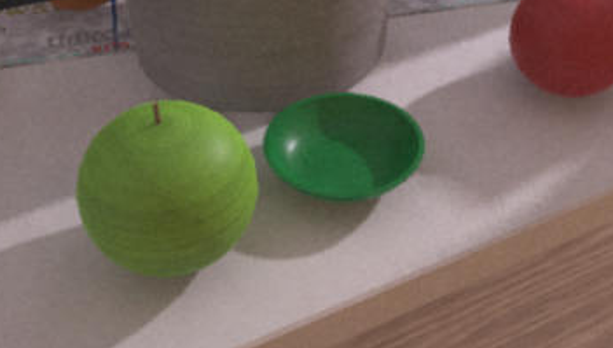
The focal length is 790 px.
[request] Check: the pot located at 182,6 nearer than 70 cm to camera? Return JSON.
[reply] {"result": true}
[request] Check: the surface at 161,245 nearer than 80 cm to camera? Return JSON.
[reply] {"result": true}
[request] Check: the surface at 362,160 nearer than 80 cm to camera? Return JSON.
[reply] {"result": true}
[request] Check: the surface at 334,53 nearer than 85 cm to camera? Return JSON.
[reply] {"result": true}
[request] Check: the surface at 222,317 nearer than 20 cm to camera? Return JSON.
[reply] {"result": false}
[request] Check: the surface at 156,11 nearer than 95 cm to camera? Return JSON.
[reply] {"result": true}
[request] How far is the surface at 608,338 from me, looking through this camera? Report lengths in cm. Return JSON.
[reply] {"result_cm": 135.9}
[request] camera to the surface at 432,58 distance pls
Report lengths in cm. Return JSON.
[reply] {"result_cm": 50.2}
